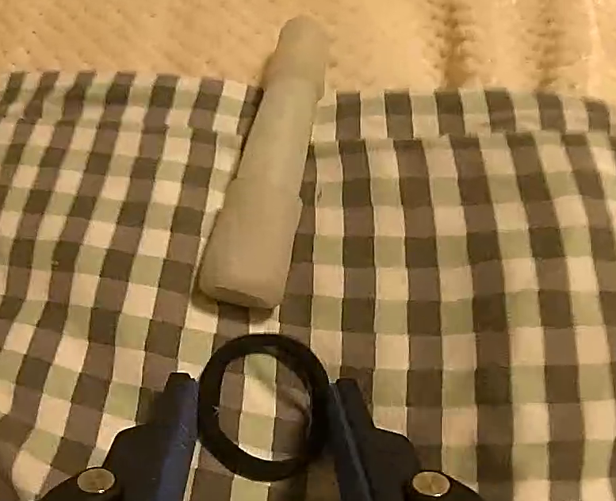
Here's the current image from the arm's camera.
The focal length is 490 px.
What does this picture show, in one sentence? It shows a gripper with a black ring between its jaws, above a checked cloth with a pale rod-like object lying on it.
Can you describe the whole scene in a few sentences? A black ring is between the two jaws of a gripper at the bottom of the view. Beyond it, a pale rod-like object with thicker ends lies on a checked cloth in green, cream and dark grey. A cream textured fabric is visible behind the cloth.
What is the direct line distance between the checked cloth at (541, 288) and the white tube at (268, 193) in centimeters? 8.5
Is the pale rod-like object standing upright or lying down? It is lying down.
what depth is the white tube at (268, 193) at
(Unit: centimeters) 14.8
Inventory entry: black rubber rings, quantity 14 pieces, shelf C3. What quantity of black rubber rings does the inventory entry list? The entry lists 14 pieces.
